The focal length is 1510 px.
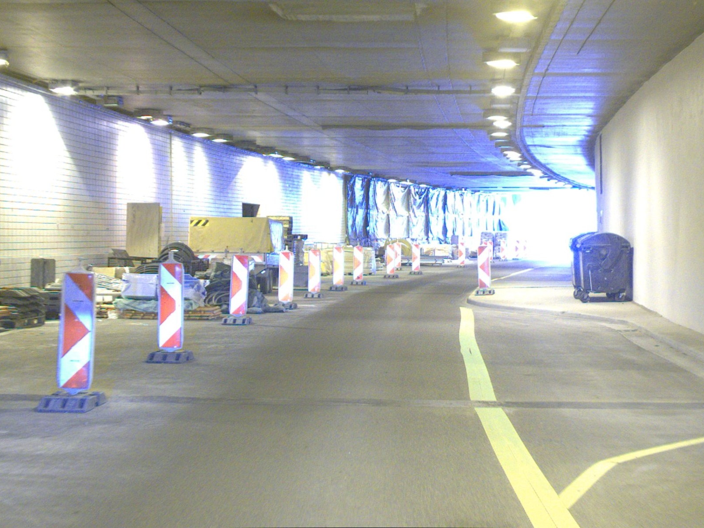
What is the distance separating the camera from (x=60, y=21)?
20.8m

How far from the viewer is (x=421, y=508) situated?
854 centimetres

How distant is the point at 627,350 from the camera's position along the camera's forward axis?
68.0 feet

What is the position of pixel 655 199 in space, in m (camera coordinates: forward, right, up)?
(29.43, 5.93, 1.26)

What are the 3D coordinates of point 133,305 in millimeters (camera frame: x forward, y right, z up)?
(26865, -3881, -727)

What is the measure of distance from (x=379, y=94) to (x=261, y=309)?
189 inches

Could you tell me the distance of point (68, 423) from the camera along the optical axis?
12.3m

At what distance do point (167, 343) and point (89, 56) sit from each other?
6.70 meters

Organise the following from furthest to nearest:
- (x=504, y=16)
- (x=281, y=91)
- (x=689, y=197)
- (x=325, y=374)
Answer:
(x=281, y=91) > (x=689, y=197) > (x=504, y=16) > (x=325, y=374)

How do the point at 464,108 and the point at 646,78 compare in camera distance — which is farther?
the point at 464,108

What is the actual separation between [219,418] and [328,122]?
27.4 metres

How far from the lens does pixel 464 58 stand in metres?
24.6

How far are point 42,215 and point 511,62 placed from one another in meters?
10.2

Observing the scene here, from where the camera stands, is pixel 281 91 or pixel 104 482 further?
pixel 281 91

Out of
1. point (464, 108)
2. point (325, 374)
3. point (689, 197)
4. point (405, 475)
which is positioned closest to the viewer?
point (405, 475)

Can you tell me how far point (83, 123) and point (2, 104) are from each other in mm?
5309

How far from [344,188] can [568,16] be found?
158ft

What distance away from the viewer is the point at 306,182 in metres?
59.1

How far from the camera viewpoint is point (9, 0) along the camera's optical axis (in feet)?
62.9

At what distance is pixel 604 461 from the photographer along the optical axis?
10.4 metres

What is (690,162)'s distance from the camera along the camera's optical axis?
24.5 metres

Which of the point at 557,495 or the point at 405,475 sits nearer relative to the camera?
the point at 557,495

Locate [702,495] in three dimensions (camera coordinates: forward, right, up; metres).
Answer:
(9.22, 2.15, -1.41)
